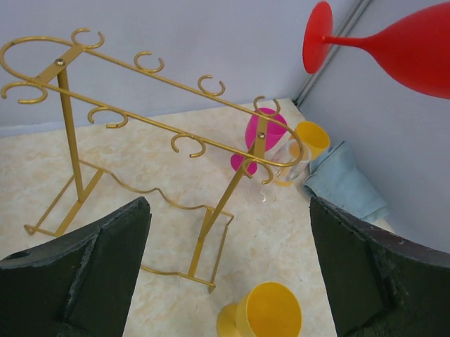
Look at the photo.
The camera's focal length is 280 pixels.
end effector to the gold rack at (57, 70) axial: 173 mm
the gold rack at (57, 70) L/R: left
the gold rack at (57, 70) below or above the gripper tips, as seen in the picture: above
